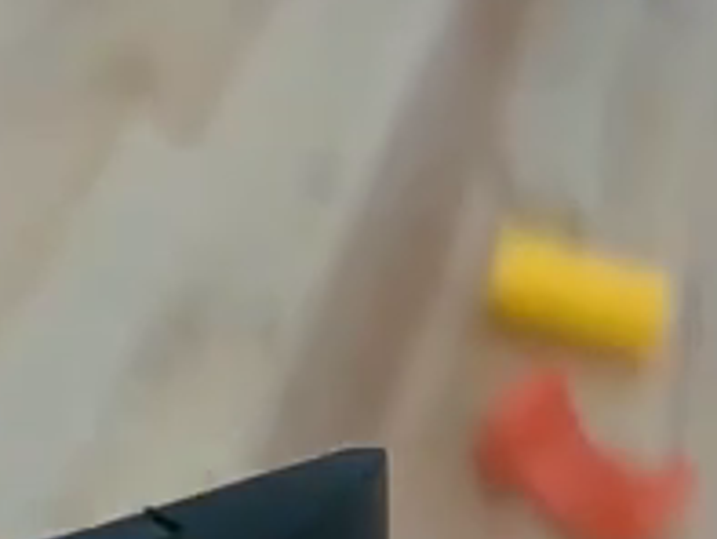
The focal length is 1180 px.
depth reading for the yellow block seen at (580, 296): 401 millimeters
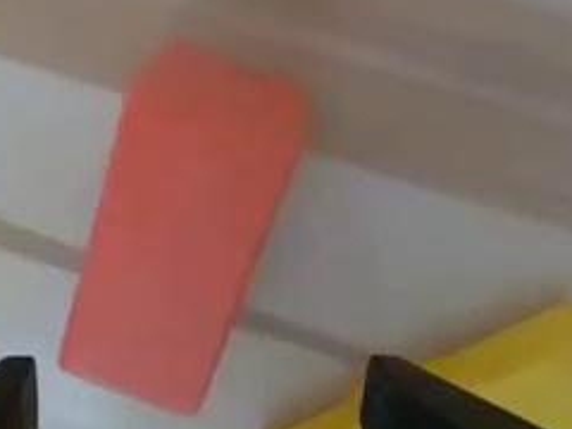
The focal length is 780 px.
depth reading for the yellow block seen at (532, 377): 166 millimeters
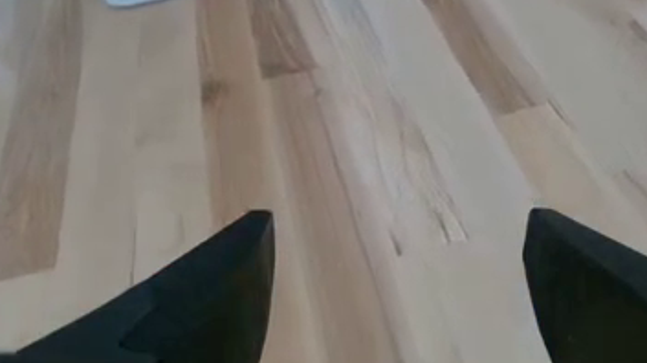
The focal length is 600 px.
depth reading for the spot at (563, 4): 425 millimeters
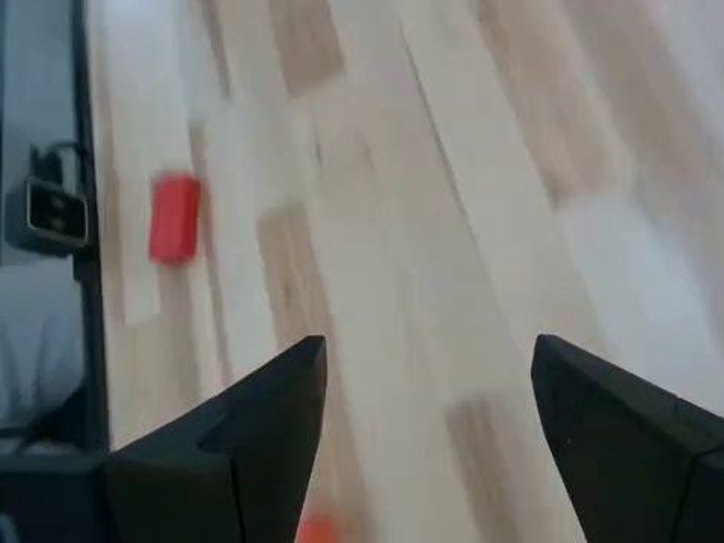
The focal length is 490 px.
depth reading for the red block seen at (175, 219): 341 millimeters
